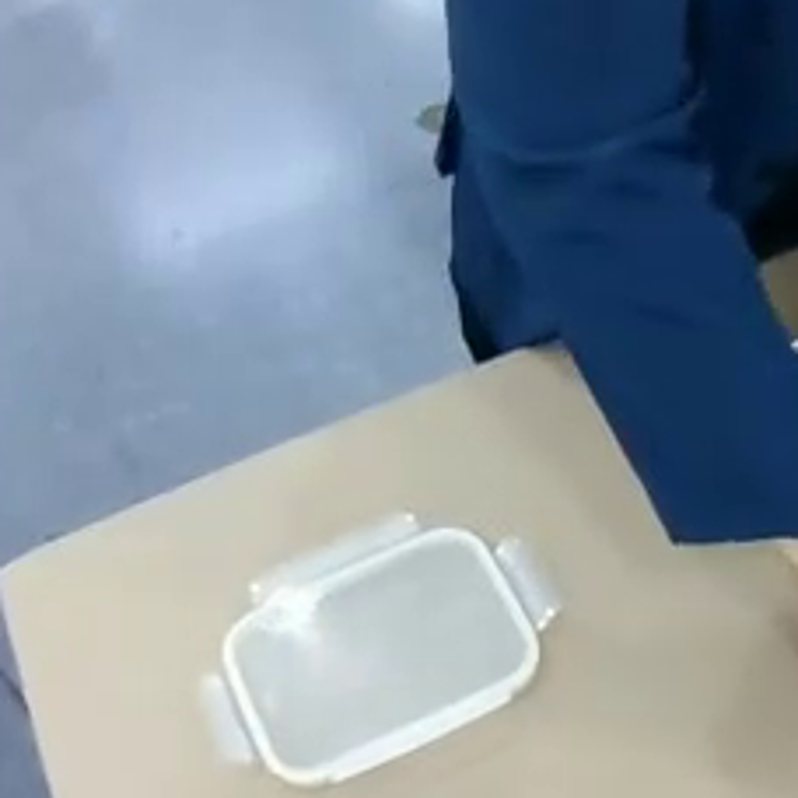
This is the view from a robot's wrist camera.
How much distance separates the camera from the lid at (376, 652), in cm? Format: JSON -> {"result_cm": 79.6}
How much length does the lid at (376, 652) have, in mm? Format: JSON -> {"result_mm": 225}
